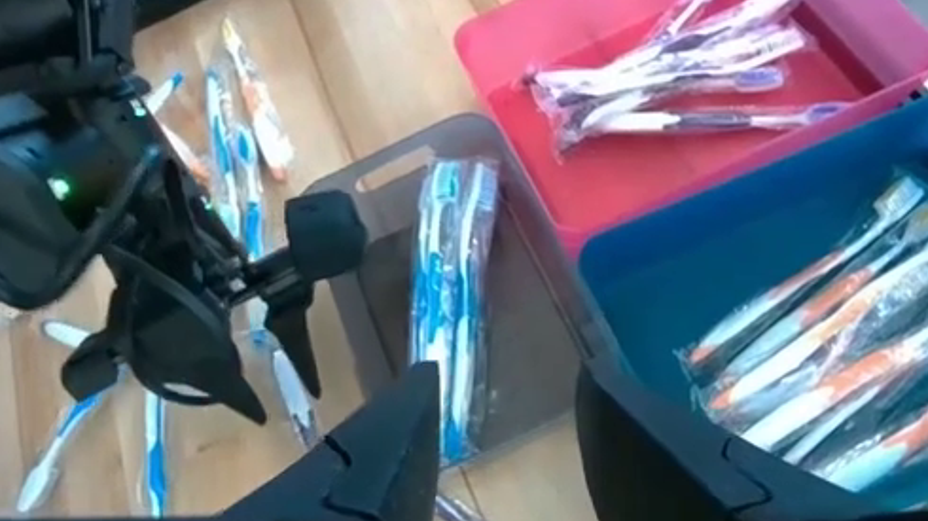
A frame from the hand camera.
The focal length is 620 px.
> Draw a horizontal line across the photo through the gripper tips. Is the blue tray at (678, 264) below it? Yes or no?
no
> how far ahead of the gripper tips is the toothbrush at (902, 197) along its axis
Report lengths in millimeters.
277
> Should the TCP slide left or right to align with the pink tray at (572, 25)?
right
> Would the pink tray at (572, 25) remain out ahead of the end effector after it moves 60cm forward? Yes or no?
no
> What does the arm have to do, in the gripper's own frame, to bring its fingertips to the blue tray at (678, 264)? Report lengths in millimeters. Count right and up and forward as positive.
(+128, -72, +285)
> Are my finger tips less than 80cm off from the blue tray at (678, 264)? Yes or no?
yes
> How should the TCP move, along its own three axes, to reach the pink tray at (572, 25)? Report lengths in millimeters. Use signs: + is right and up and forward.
(+69, +76, +400)
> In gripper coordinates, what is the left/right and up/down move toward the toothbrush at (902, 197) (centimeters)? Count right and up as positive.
(+26, -3)
